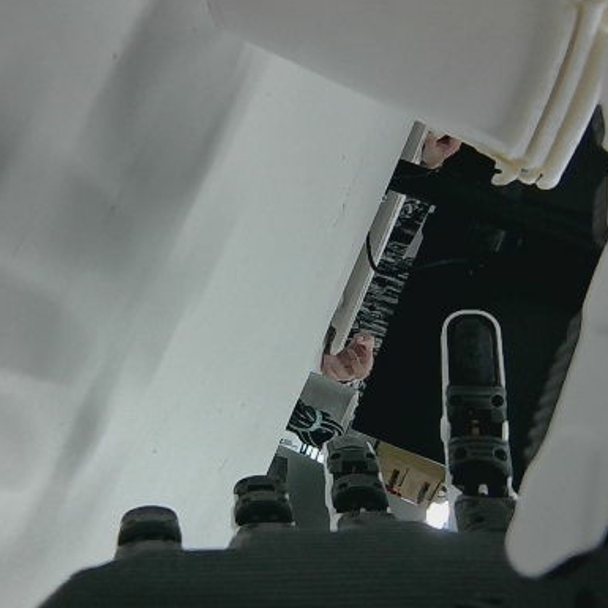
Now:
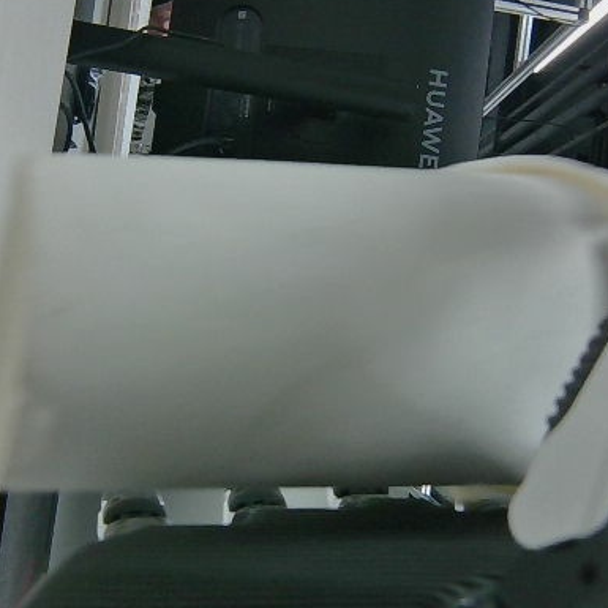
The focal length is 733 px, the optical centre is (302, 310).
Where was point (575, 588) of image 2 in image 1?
on the gripper
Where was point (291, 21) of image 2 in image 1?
hidden
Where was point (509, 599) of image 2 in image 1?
on the gripper
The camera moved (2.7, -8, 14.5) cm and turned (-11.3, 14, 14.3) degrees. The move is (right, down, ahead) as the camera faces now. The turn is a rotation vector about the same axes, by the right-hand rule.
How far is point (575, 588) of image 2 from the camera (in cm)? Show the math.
Match in image 1: it moves with the camera, so can't triangulate
Estimated depth ≈ 8.7 cm
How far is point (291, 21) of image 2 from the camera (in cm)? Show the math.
Match in image 1: hidden, so can't triangulate
Estimated depth ≈ 69.9 cm
